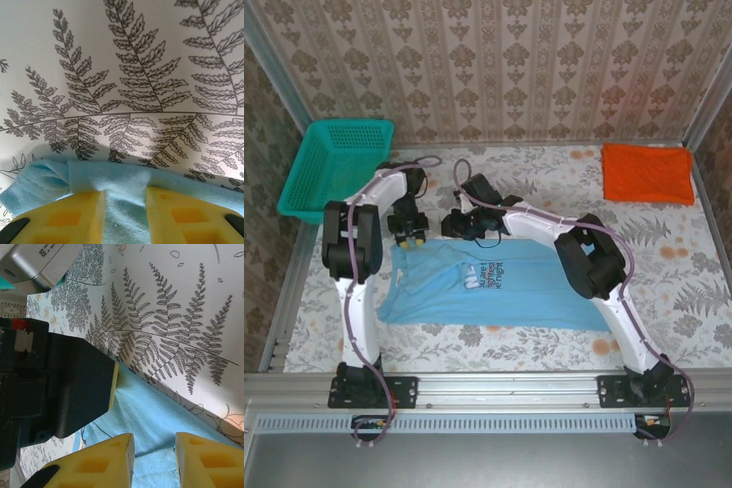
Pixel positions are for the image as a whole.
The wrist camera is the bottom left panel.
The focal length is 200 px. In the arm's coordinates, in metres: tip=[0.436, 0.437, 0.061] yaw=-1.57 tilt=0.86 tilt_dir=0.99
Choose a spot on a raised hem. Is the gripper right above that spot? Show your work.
Raised hem: pixel (153, 459)
Where the gripper would land: (198, 423)
Offset right in the image ~ -0.038 m
Offset up in the image ~ -0.035 m
Image right, in the arm's axes = (cos(yaw), sin(yaw)) = (cos(-1.57), sin(-1.57)) = (0.001, -1.000)
Image up, in the arm's axes = (-sin(yaw), cos(yaw)) = (1.000, 0.001)
Move = offset right * image right + offset up * image up = -0.038 * (0.001, -1.000) + (-0.035) * (1.000, 0.001) = (-0.035, 0.038) m
Target = tip + move = (0.436, 0.437) + (-0.035, 0.038) = (0.401, 0.475) m
Distance to move = sqrt((-0.035)**2 + 0.038**2) = 0.052 m
Lined up (within 0.02 m)? 0.052 >= 0.02, so no
